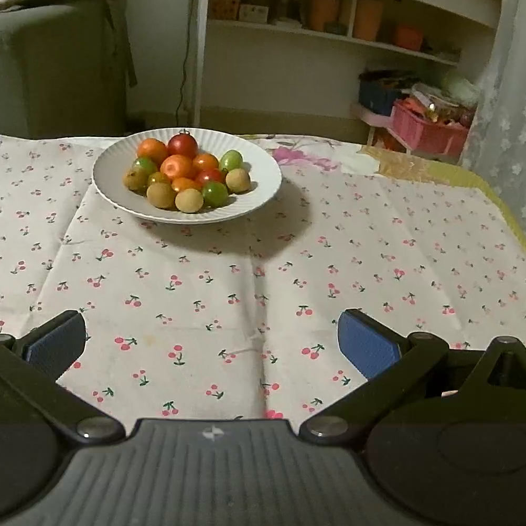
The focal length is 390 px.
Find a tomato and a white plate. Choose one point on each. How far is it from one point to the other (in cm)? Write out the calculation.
Tomato: at (178, 165), depth ≈ 43.5 cm
White plate: at (265, 174), depth ≈ 44.4 cm
Gap across the image ≈ 10.0 cm
Depth gap = 44.4 - 43.5 = 0.9 cm
Total distance = √(gap across the image² + depth gap²) = √(10.0² + 0.9²) = 10.0 cm
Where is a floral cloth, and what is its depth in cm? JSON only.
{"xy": [207, 321], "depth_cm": 31.1}
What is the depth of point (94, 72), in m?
0.799
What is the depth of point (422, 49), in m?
1.148
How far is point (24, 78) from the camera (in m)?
0.491
